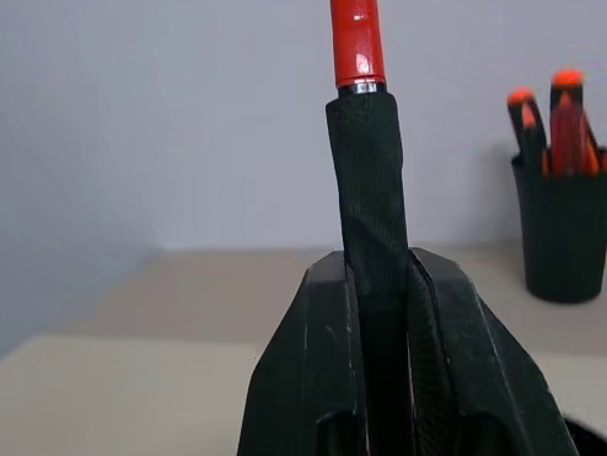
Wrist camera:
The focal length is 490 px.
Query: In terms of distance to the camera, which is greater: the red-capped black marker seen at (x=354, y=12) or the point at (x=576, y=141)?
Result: the point at (x=576, y=141)
